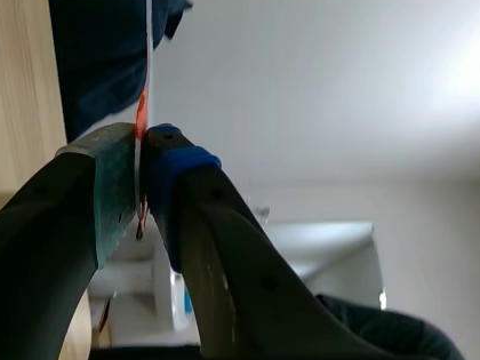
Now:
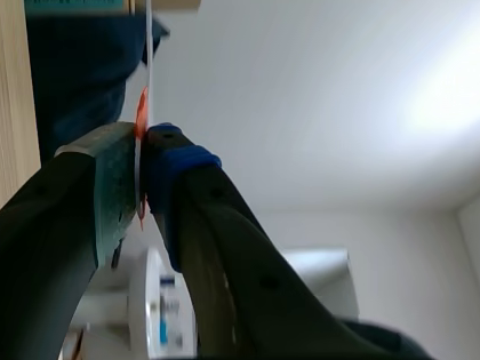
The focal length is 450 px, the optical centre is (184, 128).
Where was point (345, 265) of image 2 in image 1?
[370, 237]
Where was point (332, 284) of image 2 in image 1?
[355, 254]
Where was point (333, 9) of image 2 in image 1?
out of view
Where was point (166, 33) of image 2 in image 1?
[189, 6]
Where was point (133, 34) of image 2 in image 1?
[155, 7]
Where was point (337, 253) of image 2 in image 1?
[361, 225]
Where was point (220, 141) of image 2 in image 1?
[243, 113]
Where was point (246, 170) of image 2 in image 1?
[269, 143]
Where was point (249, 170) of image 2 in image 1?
[273, 143]
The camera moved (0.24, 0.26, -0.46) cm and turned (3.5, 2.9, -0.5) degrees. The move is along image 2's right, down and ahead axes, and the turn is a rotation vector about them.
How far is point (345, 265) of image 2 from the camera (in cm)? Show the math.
Match in image 1: (370, 237)
Lens distortion: small
With the camera's turn undone = (370, 237) rotated by (-3.5, -2.9, 0.5) degrees = (346, 266)
Disparity in x = 346 - 345 = 1 px, too small to triangulate
Depth by eye ~ 244.3 cm
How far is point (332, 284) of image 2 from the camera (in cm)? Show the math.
Match in image 1: (355, 254)
Lens distortion: small
With the camera's turn undone = (355, 254) rotated by (-3.5, -2.9, 0.5) degrees = (331, 283)
Disparity in x = 331 - 332 = -1 px, too small to triangulate
Depth by eye ~ 262.7 cm
